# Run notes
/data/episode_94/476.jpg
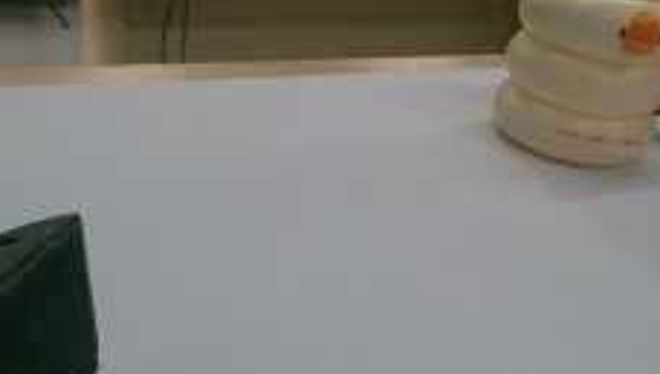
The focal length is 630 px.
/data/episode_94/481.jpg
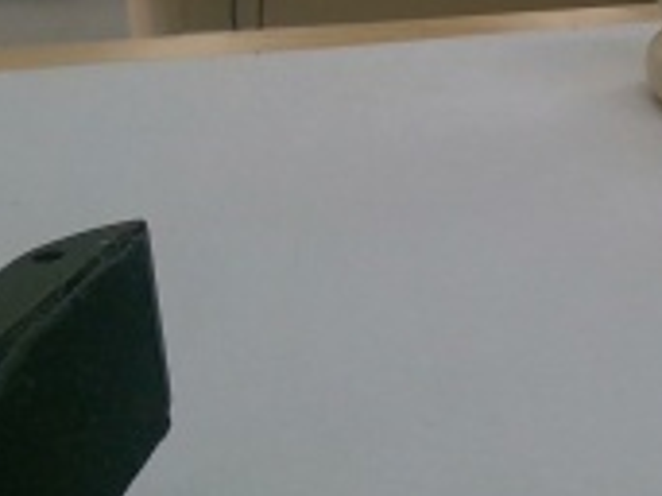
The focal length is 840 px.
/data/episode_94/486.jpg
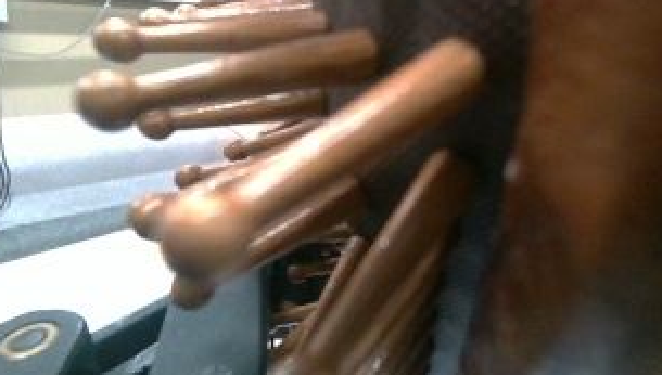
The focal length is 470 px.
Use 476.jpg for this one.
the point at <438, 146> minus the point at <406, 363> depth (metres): 0.185
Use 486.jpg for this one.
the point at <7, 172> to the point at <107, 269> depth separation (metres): 1.012
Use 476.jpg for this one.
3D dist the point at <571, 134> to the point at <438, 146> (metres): 0.080
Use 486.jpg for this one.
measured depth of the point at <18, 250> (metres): 1.389
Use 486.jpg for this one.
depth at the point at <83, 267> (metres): 0.429
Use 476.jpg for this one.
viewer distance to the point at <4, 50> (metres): 2.687
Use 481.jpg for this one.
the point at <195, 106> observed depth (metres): 0.394
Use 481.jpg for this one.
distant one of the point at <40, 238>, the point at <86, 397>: point at <40, 238>
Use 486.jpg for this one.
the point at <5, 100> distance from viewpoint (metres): 1.320
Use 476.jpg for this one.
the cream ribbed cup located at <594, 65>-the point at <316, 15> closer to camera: cream ribbed cup located at <594, 65>
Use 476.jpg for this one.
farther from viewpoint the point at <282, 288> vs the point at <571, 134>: point at <571, 134>
